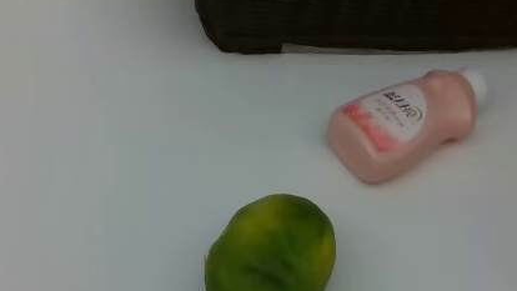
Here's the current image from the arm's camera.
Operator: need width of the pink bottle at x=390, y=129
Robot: Probably around 1.8 inches.
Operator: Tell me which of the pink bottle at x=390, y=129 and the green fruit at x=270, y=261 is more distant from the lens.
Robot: The pink bottle is further away.
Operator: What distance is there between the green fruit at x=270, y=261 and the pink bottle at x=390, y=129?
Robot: It comes to 4.9 inches.
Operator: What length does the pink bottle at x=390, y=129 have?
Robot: 4.0 inches end to end.
